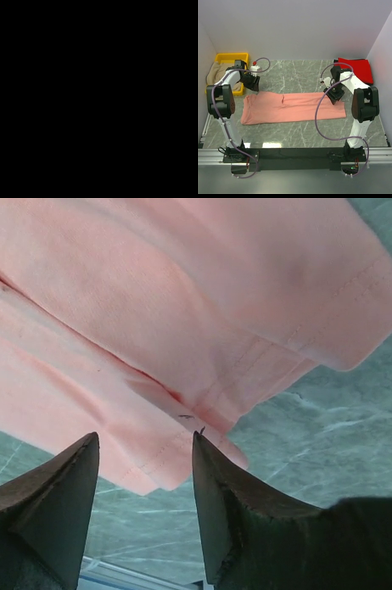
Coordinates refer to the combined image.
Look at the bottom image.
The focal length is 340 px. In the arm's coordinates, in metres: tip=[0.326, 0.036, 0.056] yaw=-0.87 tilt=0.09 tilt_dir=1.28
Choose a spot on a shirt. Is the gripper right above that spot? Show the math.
Shirt: pixel (133, 299)
Where the gripper would land: (148, 399)
Offset right in the picture ~ -0.006 m
Offset up in the picture ~ 0.048 m
Picture right, in the arm's axes = (cos(yaw), sin(yaw)) = (cos(-0.87), sin(-0.87)) = (0.645, -0.764)
Picture up, in the arm's axes = (-sin(yaw), cos(yaw)) = (0.764, 0.645)
Move = offset right * picture right + offset up * picture up = -0.006 * (0.645, -0.764) + 0.048 * (0.764, 0.645) = (0.033, 0.036) m
New position = tip + move = (0.326, 0.036) + (0.033, 0.036) = (0.359, 0.072) m
Distance to move = sqrt(0.033**2 + 0.036**2) = 0.049 m
Lined up (within 0.02 m)? 0.049 >= 0.02, so no
